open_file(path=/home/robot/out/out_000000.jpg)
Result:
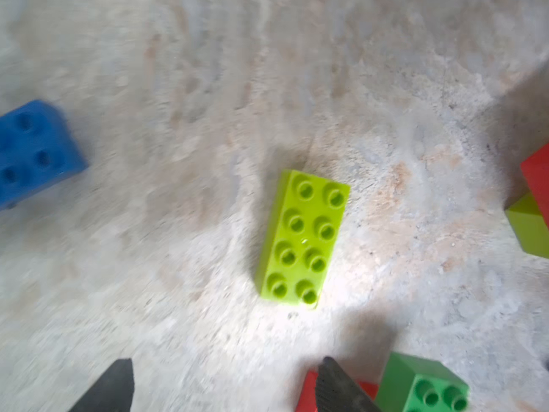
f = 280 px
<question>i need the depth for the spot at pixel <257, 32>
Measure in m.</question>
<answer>about 0.140 m</answer>
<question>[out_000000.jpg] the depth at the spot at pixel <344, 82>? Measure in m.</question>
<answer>about 0.155 m</answer>
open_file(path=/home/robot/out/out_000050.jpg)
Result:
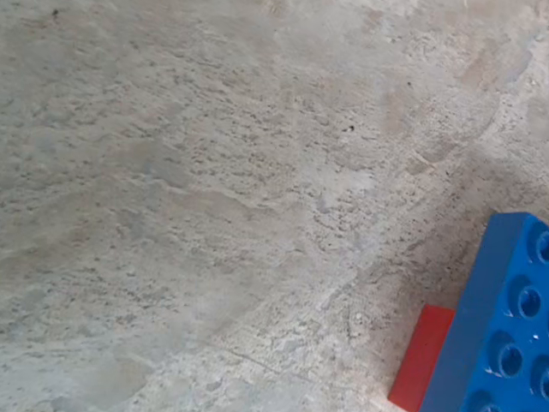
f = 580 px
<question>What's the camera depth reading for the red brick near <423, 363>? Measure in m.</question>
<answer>about 0.175 m</answer>
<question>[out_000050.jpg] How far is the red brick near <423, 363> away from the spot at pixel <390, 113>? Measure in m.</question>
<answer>about 0.075 m</answer>
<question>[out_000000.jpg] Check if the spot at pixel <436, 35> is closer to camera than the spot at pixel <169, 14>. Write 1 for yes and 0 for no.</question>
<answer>0</answer>
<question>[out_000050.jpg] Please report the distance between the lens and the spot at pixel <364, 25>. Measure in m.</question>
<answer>about 0.184 m</answer>
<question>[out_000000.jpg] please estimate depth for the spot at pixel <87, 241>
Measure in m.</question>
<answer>about 0.131 m</answer>
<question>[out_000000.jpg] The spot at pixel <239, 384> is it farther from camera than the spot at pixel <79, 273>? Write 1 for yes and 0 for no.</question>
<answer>1</answer>
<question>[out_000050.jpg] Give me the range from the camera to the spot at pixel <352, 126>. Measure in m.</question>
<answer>about 0.182 m</answer>
